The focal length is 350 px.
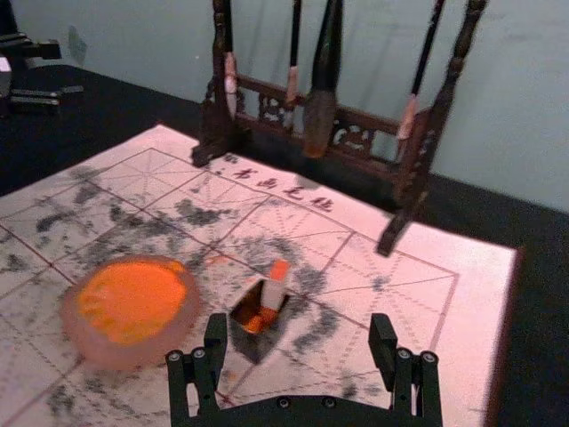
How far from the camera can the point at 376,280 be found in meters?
0.30

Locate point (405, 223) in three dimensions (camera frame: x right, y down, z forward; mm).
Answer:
(117, 9, 331)

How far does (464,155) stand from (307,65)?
0.23 m

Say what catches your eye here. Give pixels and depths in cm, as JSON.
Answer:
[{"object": "dish", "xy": [130, 311], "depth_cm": 24.9}, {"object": "block", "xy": [274, 286], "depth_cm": 20.5}, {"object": "holder", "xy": [250, 340], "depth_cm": 22.6}]

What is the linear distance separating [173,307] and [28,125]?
43.8 centimetres

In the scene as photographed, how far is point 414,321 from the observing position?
270mm

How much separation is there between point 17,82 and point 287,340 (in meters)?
0.72

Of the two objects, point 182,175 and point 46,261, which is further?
point 182,175

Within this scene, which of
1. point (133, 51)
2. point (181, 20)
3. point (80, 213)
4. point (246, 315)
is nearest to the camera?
point (246, 315)

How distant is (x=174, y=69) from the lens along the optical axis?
597 millimetres

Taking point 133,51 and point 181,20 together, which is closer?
point 181,20

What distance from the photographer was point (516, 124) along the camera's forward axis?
37.2 cm

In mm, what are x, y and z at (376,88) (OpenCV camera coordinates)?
(117, -156, 433)

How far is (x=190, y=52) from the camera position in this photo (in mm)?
561

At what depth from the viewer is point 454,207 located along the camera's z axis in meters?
0.38

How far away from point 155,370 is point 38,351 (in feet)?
0.28

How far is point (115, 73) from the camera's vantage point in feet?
2.24

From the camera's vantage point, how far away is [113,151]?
1.513 feet
